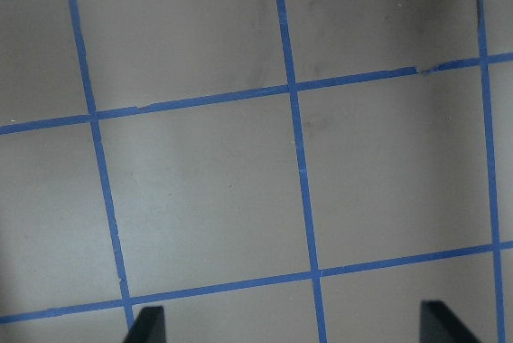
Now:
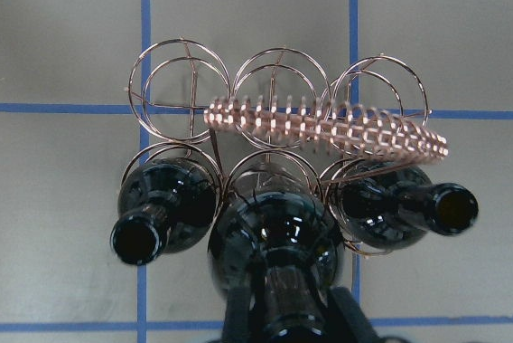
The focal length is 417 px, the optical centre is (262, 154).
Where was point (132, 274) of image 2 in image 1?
[277, 41]
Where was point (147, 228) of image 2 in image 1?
out of view
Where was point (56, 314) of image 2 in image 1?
[215, 87]
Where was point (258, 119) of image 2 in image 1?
out of view
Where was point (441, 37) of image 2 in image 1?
out of view
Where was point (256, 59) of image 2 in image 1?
out of view
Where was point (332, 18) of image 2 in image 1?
out of view
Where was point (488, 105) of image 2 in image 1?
out of view
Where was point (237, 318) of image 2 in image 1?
on the gripper
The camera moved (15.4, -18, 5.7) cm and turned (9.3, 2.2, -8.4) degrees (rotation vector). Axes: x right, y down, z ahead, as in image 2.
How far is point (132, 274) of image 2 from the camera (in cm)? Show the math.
Same point in image 1: (277, 41)
Lens distortion: small
Corrected for the turn = (277, 41) rotated by (-9.3, -2.2, 8.4) degrees = (272, 113)
Shift in y = 113 − 274 = -161 px
Pixels from centre = 113 − 154 = -41 px
Depth = (focal length × move down − pixels from centre × move ahead) / shift = (417 × (-18) − (-41) × 5.7) / (-161) = (-7506 − (-233.7)) / (-161) = -7272.3 / (-161) = 45.2 cm
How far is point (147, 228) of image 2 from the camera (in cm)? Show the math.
Same point in image 1: out of view, so can't triangulate
Estimated depth ≈ 20.9 cm
